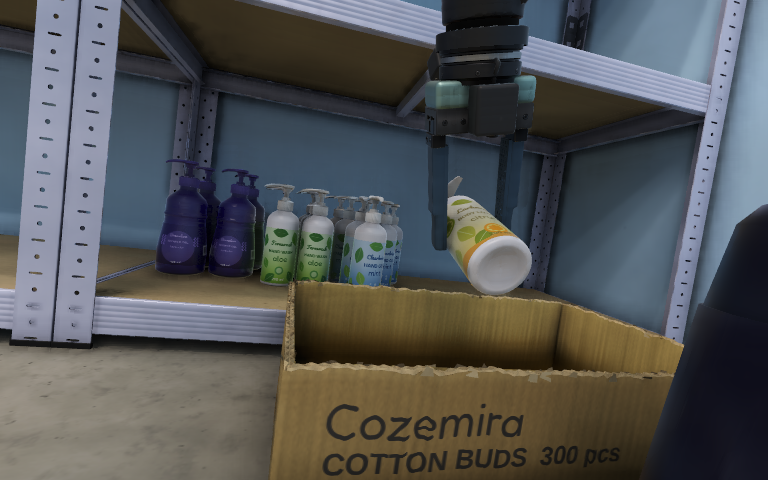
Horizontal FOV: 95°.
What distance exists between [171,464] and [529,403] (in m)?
0.257

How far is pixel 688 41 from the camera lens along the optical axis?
25.49 inches

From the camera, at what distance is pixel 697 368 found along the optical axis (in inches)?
4.53

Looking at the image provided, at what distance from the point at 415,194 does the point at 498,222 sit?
60.9 centimetres

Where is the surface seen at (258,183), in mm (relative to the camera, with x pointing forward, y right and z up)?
(828, -297, 133)

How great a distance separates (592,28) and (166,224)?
42.16 inches

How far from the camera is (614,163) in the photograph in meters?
0.776

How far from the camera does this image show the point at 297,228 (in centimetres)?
59.6

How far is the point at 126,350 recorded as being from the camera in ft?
1.377

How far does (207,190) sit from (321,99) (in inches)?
13.30

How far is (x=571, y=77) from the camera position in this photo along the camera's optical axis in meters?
0.507

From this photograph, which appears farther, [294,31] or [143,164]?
[143,164]

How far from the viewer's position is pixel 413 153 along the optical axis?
0.897 meters

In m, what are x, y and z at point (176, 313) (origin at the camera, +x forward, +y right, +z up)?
(0.428, -0.253, -0.090)

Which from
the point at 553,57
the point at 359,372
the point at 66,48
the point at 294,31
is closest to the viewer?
the point at 359,372

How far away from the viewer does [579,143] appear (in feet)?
2.867

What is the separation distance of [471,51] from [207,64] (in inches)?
27.67

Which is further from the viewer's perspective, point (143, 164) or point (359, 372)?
point (143, 164)

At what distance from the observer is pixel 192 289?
1.633 feet

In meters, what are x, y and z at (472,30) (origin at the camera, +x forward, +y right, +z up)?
(0.244, 0.062, 0.146)

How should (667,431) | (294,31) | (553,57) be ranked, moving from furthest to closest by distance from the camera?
(294,31) > (553,57) > (667,431)

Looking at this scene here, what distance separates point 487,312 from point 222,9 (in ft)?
1.931
